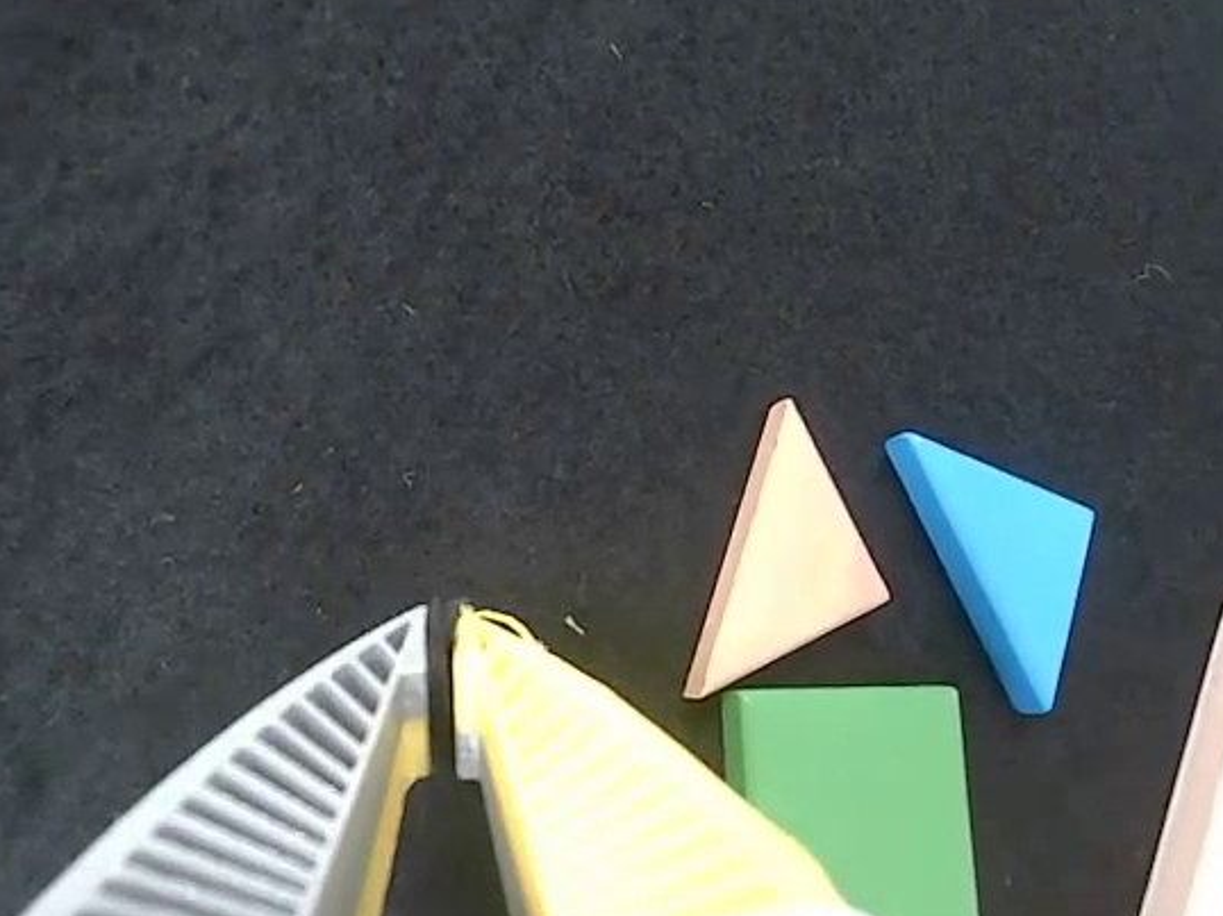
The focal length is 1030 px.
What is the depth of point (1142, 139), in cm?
18.7
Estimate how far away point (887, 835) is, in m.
0.15
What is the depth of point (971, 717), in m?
0.16
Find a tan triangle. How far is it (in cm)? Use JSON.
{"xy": [789, 555], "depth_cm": 15.5}
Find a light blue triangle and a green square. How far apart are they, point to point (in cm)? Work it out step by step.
Light blue triangle: at (1001, 555), depth ≈ 16.1 cm
Green square: at (853, 805), depth ≈ 14.9 cm
Difference across the image ≈ 4.4 cm
Depth difference = 16.1 - 14.9 = 1.2 cm
Straight-line distance = √(difference across the image² + depth difference²) = √(4.4² + 1.2²) = 4.6 cm
